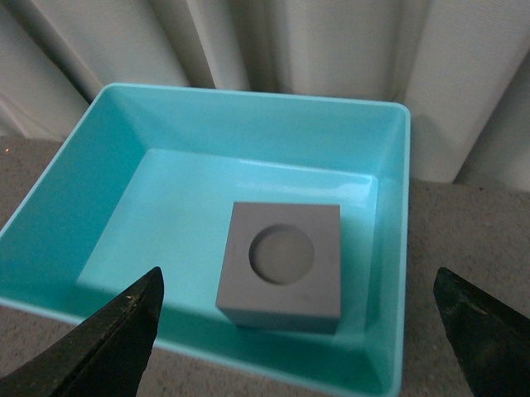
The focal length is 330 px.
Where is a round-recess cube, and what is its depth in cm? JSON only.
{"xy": [323, 232], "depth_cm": 26.1}
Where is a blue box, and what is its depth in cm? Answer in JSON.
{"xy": [249, 124], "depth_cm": 35.8}
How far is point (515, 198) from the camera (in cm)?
34.2
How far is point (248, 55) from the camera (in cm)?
32.6
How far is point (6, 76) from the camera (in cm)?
35.9
